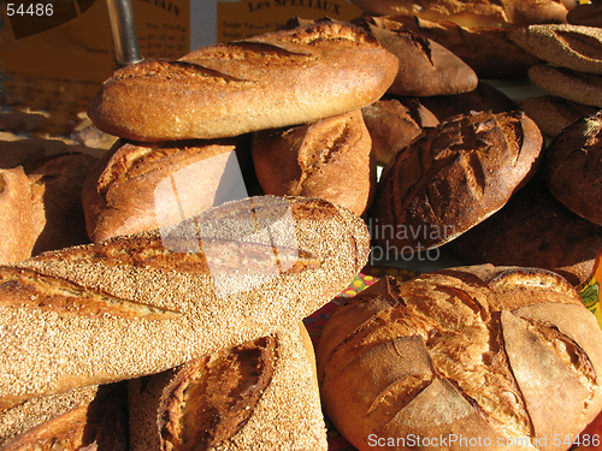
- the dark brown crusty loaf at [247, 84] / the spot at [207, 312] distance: 25.9 centimetres
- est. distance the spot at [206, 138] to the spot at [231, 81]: 6.3 centimetres
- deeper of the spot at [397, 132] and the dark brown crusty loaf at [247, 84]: the spot at [397, 132]
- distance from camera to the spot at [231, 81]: 57.6 centimetres
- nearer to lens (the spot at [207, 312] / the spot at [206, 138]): the spot at [207, 312]
